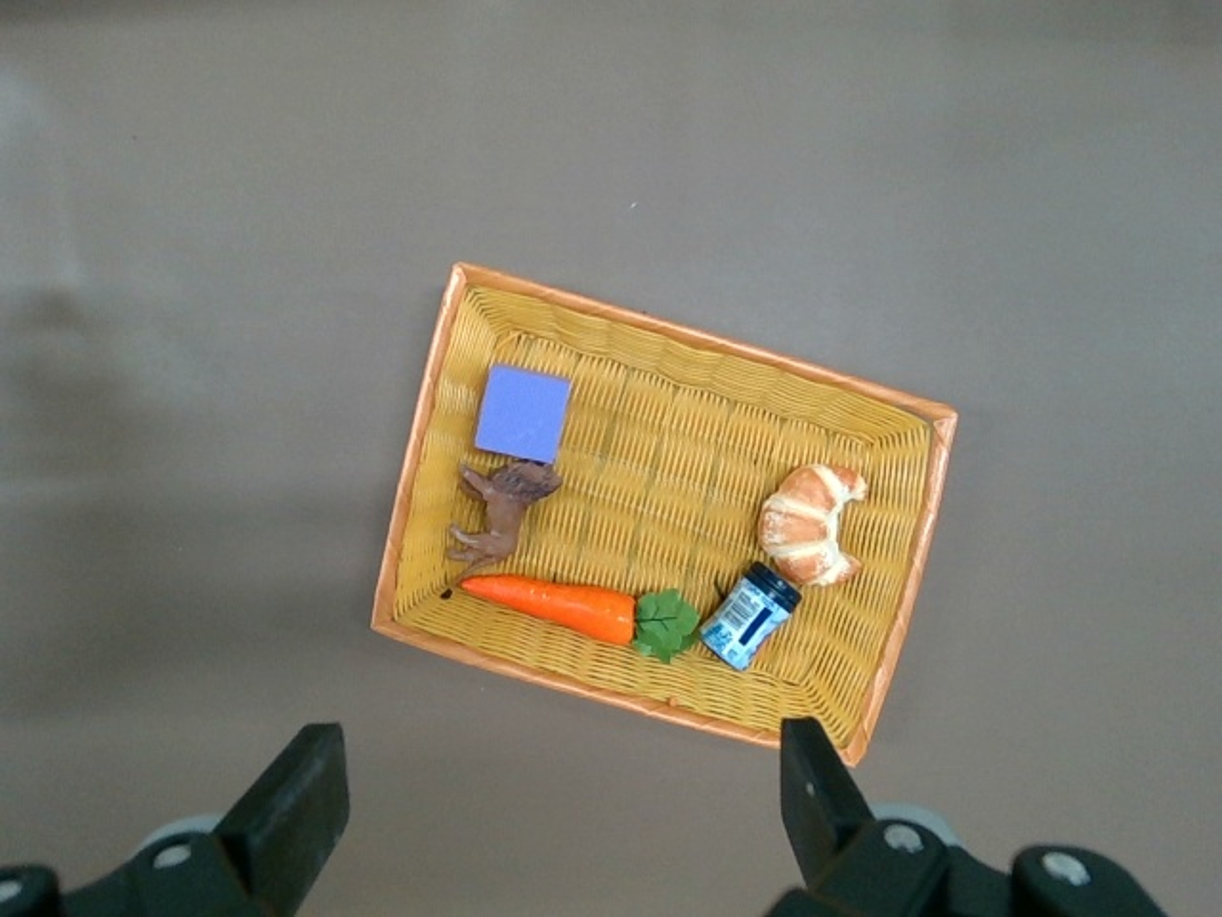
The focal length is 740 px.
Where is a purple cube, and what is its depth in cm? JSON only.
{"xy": [524, 405], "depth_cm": 53.0}
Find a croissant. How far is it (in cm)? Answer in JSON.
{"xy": [799, 516], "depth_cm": 56.1}
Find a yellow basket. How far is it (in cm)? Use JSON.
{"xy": [690, 421], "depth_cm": 59.4}
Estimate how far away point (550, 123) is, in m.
0.58
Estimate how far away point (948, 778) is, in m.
0.62
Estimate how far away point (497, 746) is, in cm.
61.1
